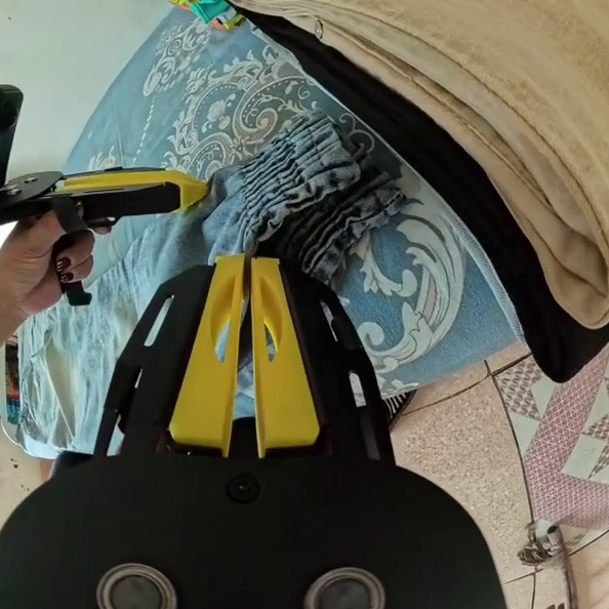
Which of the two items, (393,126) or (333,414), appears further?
(393,126)

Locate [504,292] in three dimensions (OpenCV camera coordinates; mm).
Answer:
(118, -3, 151)

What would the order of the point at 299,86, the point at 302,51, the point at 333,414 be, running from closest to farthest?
the point at 333,414 → the point at 302,51 → the point at 299,86

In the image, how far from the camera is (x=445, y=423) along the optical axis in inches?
26.44

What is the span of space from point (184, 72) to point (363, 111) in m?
0.454

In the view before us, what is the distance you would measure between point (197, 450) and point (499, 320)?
187 mm

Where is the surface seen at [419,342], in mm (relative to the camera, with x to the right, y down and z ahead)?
(77, 26, 189)

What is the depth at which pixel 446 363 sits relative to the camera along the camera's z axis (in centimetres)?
19.9

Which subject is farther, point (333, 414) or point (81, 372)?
point (81, 372)

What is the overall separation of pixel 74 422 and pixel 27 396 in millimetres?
425

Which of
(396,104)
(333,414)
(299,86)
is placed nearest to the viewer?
(333,414)

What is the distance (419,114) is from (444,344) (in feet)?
0.462

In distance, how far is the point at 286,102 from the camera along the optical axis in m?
0.252

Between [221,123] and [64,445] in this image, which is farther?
[64,445]

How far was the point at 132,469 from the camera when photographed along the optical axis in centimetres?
4.6

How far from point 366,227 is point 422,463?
73.9cm

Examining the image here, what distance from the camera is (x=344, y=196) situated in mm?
186

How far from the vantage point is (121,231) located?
407 mm

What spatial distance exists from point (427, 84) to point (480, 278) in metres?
0.117

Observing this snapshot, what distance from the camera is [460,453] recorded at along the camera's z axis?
639 millimetres

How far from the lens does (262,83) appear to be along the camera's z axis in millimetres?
270

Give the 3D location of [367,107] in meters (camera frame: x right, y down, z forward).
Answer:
(0.039, -0.105, 0.135)

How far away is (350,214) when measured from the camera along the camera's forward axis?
0.186m
